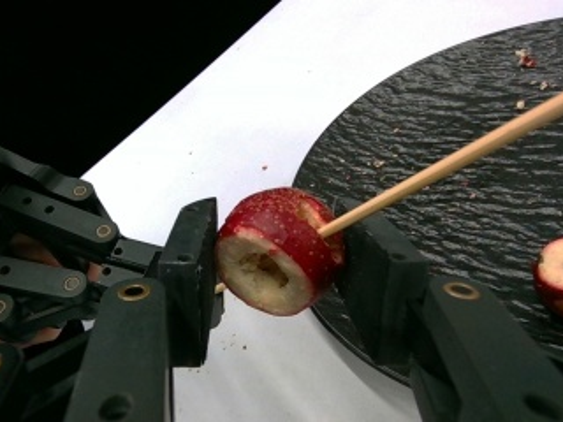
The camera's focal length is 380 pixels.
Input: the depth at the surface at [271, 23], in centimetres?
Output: approx. 50.2 centimetres
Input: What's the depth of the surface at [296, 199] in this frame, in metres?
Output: approx. 0.091 metres
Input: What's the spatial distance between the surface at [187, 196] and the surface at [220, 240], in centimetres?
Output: approx. 24.9 centimetres
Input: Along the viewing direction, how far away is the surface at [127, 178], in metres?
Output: approx. 0.415 metres
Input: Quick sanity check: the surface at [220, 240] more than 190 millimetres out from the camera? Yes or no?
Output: no
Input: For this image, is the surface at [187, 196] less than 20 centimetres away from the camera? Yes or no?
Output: no
